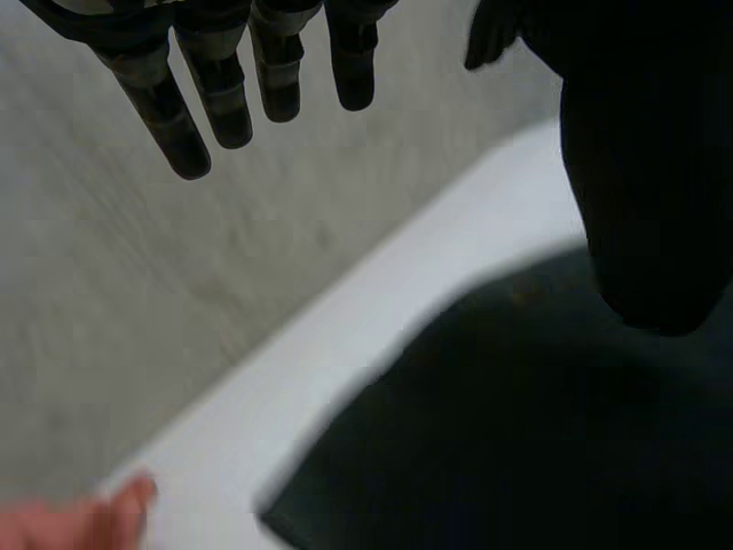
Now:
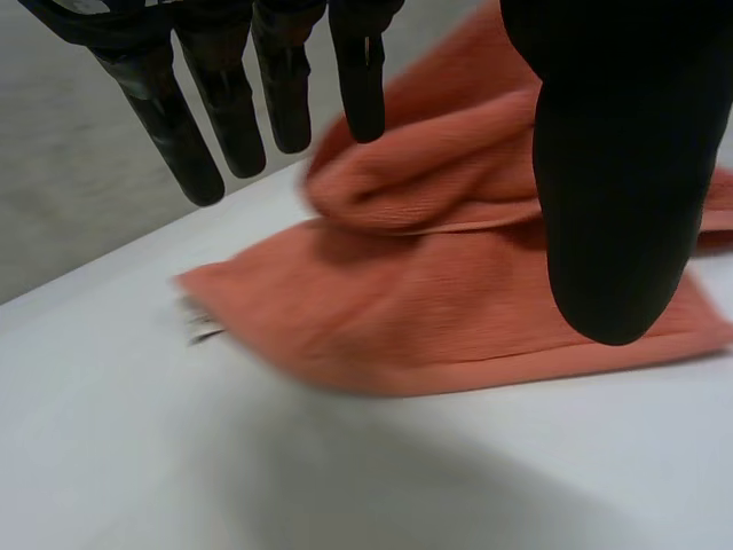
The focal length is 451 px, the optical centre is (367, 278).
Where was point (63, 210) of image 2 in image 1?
[243, 294]
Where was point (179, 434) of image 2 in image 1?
out of view
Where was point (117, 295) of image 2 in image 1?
[323, 379]
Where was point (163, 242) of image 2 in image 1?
[340, 309]
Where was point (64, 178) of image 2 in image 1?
[239, 264]
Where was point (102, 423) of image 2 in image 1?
out of view
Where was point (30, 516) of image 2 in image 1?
out of view
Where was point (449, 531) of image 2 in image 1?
out of view
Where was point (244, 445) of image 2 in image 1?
out of view
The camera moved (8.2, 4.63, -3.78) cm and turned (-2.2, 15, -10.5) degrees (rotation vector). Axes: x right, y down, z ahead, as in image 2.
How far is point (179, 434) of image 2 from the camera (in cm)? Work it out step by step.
Same point in image 1: out of view, so can't triangulate
Depth by eye ≈ 24.3 cm
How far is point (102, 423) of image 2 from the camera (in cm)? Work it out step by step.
Same point in image 1: out of view, so can't triangulate
Depth by eye ≈ 25.9 cm
